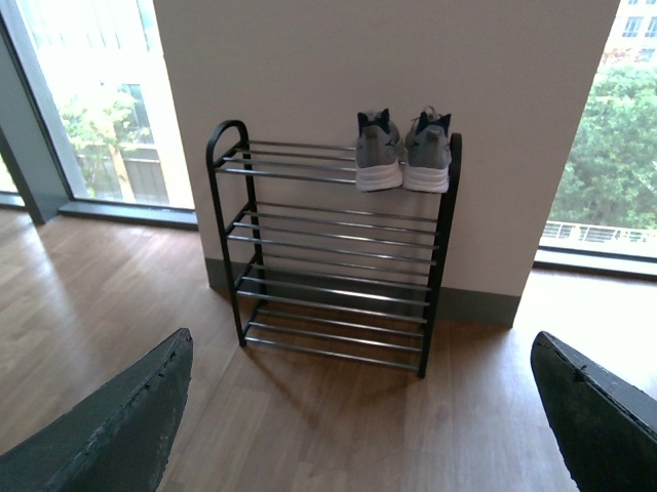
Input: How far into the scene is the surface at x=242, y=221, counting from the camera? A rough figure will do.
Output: The camera is 118 cm from the surface at x=242, y=221.
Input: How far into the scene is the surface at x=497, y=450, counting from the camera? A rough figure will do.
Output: The camera is 84 cm from the surface at x=497, y=450.
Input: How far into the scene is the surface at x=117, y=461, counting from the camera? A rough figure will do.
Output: The camera is 7 cm from the surface at x=117, y=461.
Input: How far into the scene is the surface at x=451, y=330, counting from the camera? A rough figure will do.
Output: The camera is 112 cm from the surface at x=451, y=330.
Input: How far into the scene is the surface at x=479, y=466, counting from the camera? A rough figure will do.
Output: The camera is 82 cm from the surface at x=479, y=466.
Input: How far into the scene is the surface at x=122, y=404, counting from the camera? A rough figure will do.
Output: The camera is 7 cm from the surface at x=122, y=404.
